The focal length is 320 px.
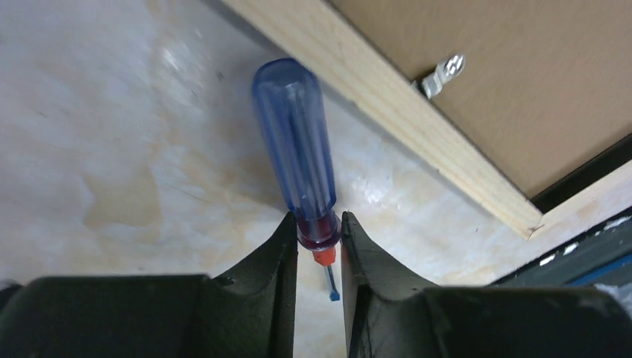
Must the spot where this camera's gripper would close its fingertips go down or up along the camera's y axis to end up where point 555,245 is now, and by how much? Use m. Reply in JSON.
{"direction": "down", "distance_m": 0.028}

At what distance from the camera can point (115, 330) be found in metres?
0.030

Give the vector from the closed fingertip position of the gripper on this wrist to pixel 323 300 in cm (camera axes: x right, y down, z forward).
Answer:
(0.2, 6.1, 6.5)

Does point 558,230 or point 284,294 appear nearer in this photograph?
point 284,294

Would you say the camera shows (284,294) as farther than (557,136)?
No

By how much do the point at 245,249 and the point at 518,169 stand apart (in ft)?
0.443

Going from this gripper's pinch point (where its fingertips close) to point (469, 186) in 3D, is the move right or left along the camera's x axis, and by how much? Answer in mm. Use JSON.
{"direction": "right", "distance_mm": 61}

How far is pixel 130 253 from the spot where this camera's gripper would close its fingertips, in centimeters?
9.1

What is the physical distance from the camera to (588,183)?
0.490 ft

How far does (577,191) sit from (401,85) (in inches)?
4.63

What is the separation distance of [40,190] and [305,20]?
0.116m

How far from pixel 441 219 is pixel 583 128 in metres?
0.076

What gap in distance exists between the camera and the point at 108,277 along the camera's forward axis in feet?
0.112

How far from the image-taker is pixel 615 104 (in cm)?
12.9

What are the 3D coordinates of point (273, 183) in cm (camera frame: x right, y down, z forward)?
(-2.1, 0.2, 13.8)

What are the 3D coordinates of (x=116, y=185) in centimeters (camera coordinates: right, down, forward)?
(-7.9, 0.2, 12.3)

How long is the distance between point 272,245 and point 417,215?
3.80 inches

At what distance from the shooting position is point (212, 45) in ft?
0.317

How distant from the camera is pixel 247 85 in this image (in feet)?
0.350

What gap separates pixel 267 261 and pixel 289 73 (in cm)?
5.0

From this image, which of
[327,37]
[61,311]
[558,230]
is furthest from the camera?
[558,230]

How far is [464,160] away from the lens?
0.399 feet

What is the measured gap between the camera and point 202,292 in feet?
0.115

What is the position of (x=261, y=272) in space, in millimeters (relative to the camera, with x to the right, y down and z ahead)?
(-15, 23, 81)

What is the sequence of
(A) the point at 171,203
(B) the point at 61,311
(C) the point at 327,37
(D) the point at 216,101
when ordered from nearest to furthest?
(B) the point at 61,311 < (C) the point at 327,37 < (D) the point at 216,101 < (A) the point at 171,203

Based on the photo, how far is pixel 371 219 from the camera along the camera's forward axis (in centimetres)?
16.6

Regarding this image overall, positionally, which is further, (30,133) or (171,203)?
(171,203)
